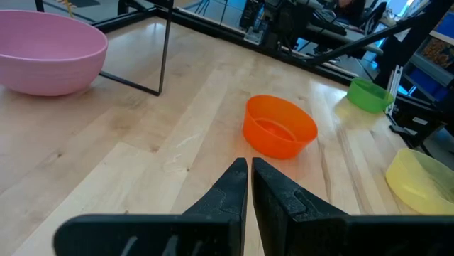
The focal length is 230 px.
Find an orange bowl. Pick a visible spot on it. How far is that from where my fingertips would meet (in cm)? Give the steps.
Where the fingertips would meet: pixel (250, 170), depth ≈ 11.0 cm
Orange bowl: pixel (279, 128), depth ≈ 39.8 cm
Ahead = object depth - fingertip depth = 39.8 - 11.0 = 28.8 cm
Right of the fingertips ≈ 7.8 cm
Down from the fingertips ≈ -2.3 cm
Straight-line distance = √(ahead² + right² + down²) = √(28.8² + 7.8² + (-2.3)²) = 29.9 cm
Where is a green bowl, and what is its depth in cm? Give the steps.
Position in the image: (366, 94)
Edges: (350, 86), (387, 106)
Apparent span = √((387 - 350)² + (106 - 86)²) = 42 px
Physical span ≈ 10.5 cm
Depth = focal length × physical span / apparent span = 230 × 10.5 / 42 = 57.5 cm
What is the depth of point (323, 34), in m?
1.04
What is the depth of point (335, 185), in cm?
32.8
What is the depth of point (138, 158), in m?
0.26
